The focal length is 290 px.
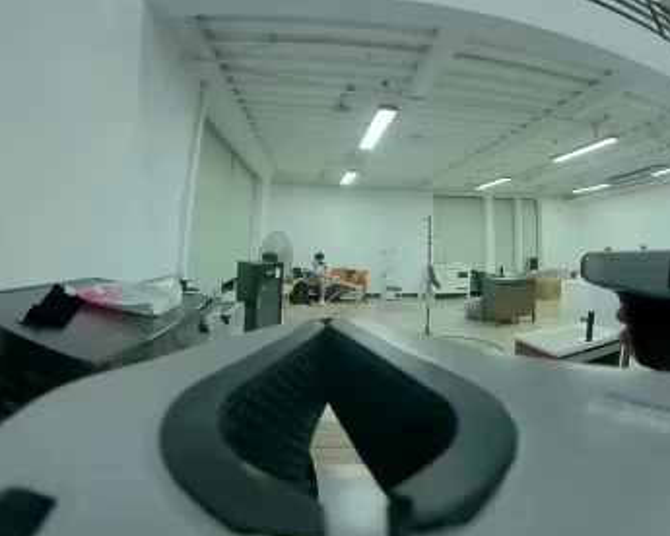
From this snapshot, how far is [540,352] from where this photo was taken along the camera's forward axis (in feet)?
5.00

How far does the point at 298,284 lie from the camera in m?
6.07

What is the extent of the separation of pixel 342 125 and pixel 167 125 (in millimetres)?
2449

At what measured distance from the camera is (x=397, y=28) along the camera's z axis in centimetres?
164.2

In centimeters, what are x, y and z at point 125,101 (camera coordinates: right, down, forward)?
(-115.7, -83.9, 119.3)

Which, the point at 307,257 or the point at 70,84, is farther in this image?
the point at 307,257

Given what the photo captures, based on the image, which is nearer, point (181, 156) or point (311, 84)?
point (181, 156)

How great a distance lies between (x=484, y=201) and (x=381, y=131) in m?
4.24

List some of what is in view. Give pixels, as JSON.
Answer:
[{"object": "machine", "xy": [59, 350]}]

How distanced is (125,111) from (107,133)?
0.656ft

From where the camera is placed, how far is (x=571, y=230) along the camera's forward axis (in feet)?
19.31

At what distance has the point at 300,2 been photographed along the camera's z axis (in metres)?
1.19

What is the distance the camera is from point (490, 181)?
5.39 m

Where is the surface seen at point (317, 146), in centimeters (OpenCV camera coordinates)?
(-27.7, -197.2, 450.5)

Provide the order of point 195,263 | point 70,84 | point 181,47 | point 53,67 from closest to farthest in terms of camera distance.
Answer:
point 53,67 < point 70,84 < point 181,47 < point 195,263

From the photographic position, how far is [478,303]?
17.080 feet

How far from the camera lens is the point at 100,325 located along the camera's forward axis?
0.54 meters

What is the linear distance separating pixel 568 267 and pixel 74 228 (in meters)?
8.18
